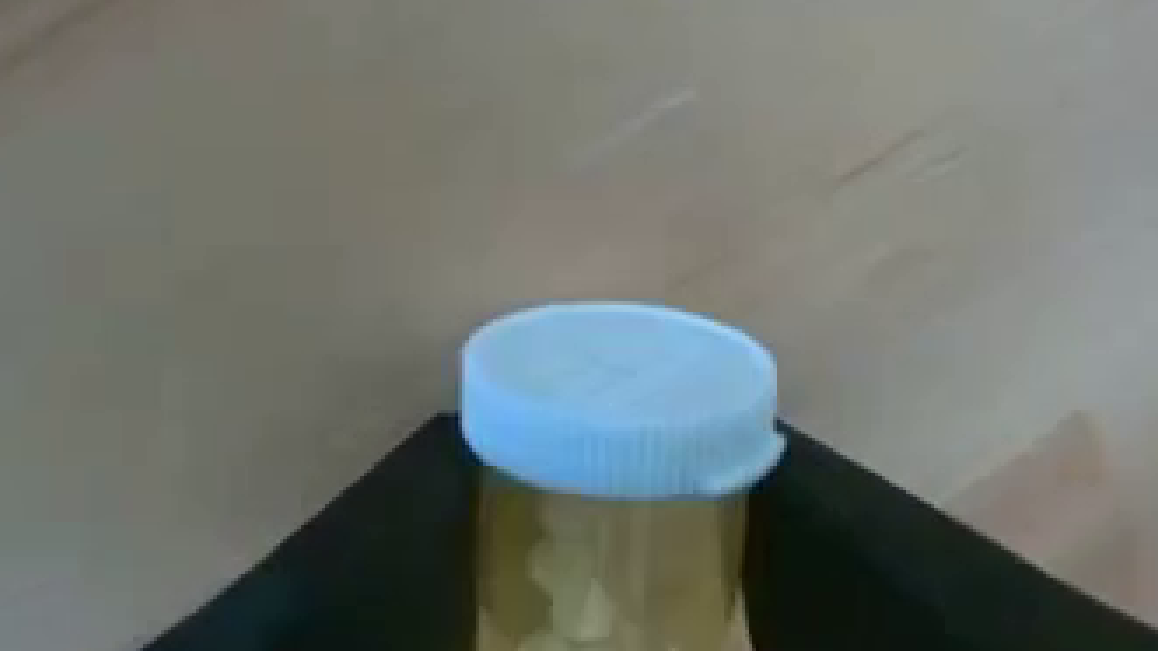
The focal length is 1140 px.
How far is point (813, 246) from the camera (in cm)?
11.2
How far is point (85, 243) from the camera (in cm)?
9.3
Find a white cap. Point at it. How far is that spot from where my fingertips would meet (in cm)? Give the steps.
Where the fingertips would meet: pixel (612, 464), depth ≈ 11.0 cm
White cap: pixel (617, 400), depth ≈ 9.1 cm
Forward = object depth - fingertip depth = 9.1 - 11.0 = -1.9 cm
Right of the fingertips ≈ -0.1 cm
Down from the fingertips ≈ -0.8 cm
Total distance = √(forward² + right² + down²) = √((-1.9)² + (-0.1)² + (-0.8)²) = 2.1 cm
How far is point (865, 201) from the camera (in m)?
0.11
